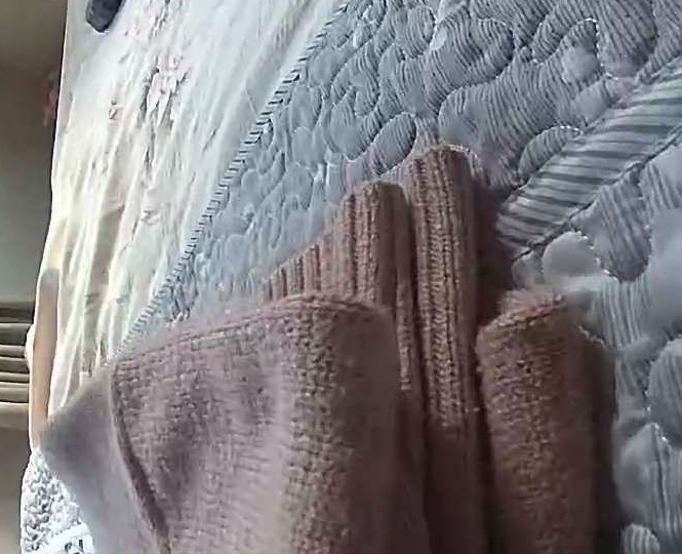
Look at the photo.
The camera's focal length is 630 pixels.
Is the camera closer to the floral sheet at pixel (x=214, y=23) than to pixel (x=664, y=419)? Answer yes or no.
No.
